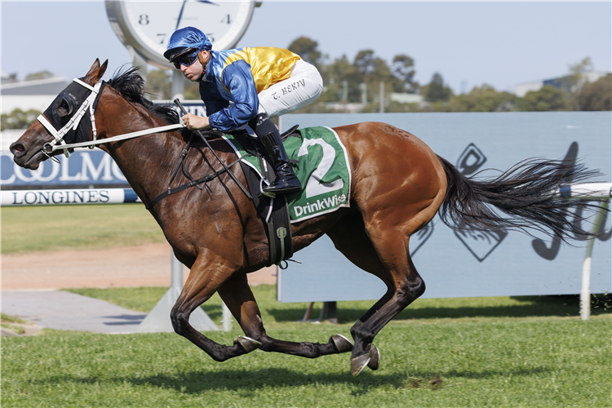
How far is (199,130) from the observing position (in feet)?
26.2

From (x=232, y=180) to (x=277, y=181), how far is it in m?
0.35

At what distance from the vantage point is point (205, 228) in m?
7.62

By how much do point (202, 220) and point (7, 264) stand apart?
15.6m

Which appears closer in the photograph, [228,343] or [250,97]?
[250,97]

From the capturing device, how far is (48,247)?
26.4 meters

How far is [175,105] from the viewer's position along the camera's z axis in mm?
8820

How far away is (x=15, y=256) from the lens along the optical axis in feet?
78.9

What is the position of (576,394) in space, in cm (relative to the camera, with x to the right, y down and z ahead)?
(163, 115, 789)

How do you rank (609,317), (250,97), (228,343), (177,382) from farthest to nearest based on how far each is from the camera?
(609,317), (228,343), (177,382), (250,97)

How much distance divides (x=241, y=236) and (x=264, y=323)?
6.56 metres

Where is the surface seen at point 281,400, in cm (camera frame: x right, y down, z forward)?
(-15, 118, 785)

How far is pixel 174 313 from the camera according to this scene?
7.54 metres

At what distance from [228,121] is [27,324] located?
24.2 ft

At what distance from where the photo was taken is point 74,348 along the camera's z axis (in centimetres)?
1048

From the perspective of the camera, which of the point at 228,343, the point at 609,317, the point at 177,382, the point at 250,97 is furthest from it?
the point at 609,317

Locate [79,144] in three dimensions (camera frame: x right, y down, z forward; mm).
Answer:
(-1314, -343, 7586)

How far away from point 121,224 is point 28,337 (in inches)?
879

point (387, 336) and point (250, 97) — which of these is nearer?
point (250, 97)

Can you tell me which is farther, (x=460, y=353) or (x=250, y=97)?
(x=460, y=353)

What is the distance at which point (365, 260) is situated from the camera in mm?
8852

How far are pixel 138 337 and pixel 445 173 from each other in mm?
3804

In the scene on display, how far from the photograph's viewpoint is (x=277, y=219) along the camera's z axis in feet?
25.7
